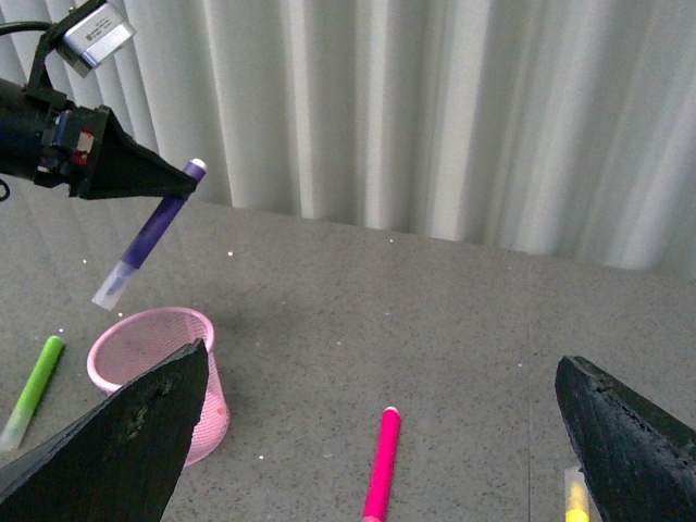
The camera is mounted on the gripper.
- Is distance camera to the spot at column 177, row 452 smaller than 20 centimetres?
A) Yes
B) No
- A)
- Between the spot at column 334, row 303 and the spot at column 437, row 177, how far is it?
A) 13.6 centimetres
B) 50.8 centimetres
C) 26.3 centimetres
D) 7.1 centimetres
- C)
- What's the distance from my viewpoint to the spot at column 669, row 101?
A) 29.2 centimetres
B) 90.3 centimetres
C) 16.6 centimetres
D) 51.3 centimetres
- D)
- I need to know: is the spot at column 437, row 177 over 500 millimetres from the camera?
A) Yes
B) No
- A)
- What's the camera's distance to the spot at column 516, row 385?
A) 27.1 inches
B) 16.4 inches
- B)
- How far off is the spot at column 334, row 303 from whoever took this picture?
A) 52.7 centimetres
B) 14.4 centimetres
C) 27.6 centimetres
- A)
